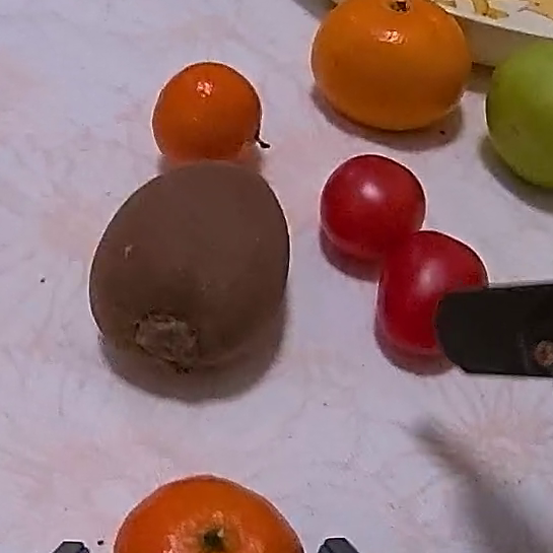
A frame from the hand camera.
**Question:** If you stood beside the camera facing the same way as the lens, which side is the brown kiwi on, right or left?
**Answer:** left

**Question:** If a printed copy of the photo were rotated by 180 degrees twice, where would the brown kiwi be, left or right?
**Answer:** left

